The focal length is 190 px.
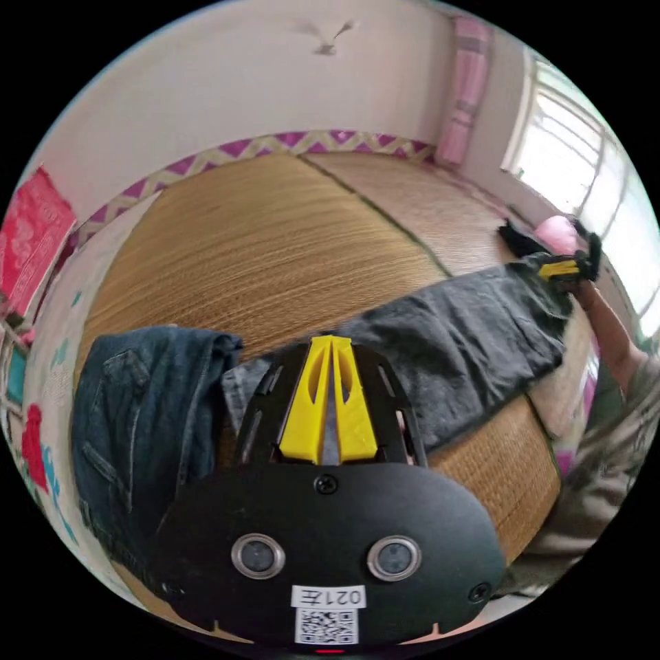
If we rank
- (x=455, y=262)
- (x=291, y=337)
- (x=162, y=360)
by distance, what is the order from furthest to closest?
(x=455, y=262) → (x=291, y=337) → (x=162, y=360)

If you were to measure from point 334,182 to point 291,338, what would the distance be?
0.828m

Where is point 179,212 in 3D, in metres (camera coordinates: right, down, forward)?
(-0.708, -0.556, 0.608)

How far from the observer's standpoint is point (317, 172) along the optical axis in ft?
2.714

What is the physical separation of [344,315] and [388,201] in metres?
0.629

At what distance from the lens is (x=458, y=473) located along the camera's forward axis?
21.9 cm

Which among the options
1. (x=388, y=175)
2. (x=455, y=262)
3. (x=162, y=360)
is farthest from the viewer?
(x=388, y=175)

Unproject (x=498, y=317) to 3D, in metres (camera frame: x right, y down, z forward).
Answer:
(0.401, -0.041, 0.370)

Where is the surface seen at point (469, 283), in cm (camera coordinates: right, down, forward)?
(34.2, -12.9, 40.8)

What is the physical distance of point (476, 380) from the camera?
0.287 meters

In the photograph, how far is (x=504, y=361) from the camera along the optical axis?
1.028ft

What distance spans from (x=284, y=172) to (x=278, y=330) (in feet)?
3.272

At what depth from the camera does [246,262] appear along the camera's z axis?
1.369ft

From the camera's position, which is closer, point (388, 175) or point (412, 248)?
point (412, 248)

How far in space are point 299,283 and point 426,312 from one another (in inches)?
10.04

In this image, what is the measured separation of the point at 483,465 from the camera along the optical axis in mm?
221

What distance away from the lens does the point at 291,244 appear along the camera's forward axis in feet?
1.490

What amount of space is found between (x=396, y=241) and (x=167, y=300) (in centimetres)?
61.1

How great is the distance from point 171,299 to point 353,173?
3.504 feet

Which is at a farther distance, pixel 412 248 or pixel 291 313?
pixel 412 248

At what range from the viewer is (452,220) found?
0.646 metres

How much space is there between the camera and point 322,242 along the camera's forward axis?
1.509ft

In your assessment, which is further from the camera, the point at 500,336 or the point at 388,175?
the point at 388,175
